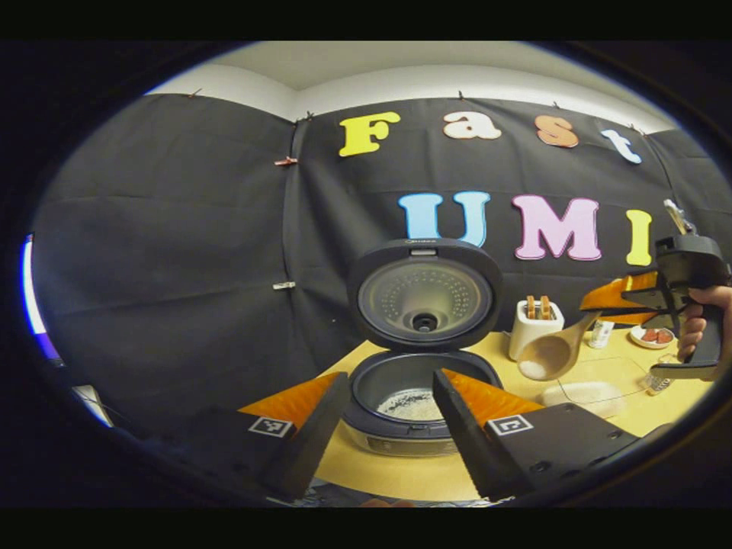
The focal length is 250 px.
Find the distance between the point at (476, 130) and the camera. (Unit: m) Just the number.
=> 0.741
Depth order question: does the point at (300, 437) come after the point at (404, 141) going away from the camera? (yes/no)
=> No
In the actual world, the point at (300, 437) is how far from the point at (476, 130), in m? Just the number.
=> 1.089
I'd like the distance from the camera to the point at (572, 275). (Unit: m) Just the number.
=> 0.664
Give me the direct distance from the point at (572, 275) to the point at (205, 297). (Unit: m) Just the number.
=> 1.399
